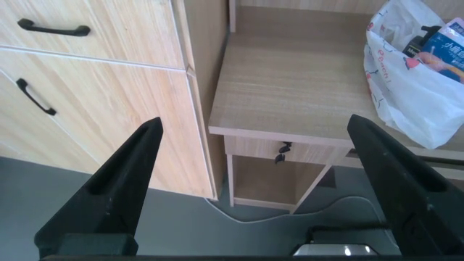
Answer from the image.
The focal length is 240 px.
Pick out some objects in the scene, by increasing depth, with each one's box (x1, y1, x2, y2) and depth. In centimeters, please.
1. blue snack package: [417, 18, 464, 83]; 44.2 cm
2. white plastic bag: [364, 0, 464, 149]; 45.8 cm
3. wooden cabinet: [0, 0, 227, 199]; 49.9 cm
4. wooden cabinet: [209, 0, 464, 212]; 57.9 cm

